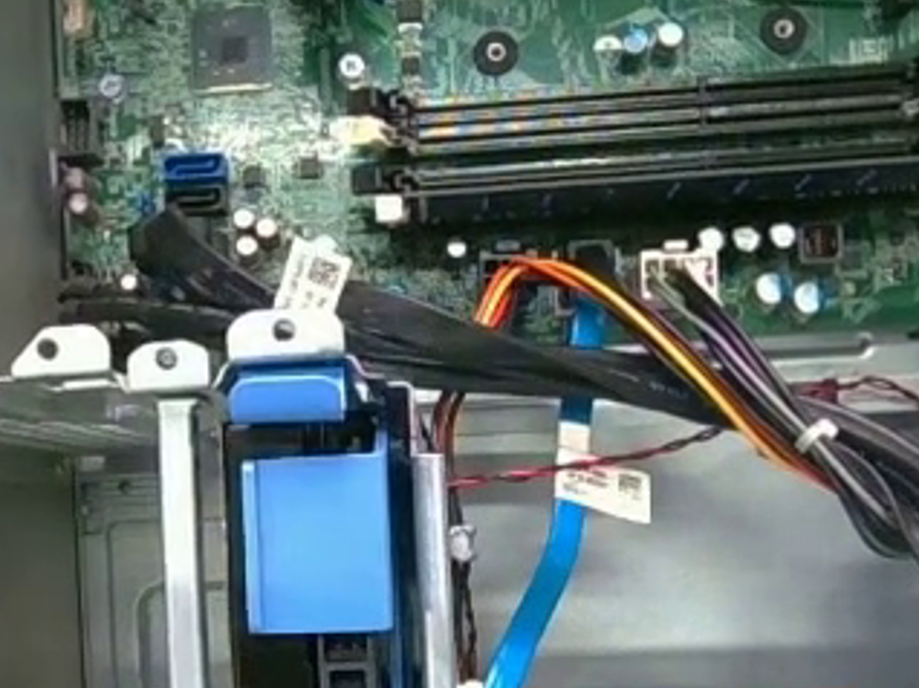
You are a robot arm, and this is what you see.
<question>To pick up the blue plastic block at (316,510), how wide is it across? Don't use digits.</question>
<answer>two centimetres</answer>
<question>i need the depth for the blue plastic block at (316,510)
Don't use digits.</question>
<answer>seventeen centimetres</answer>
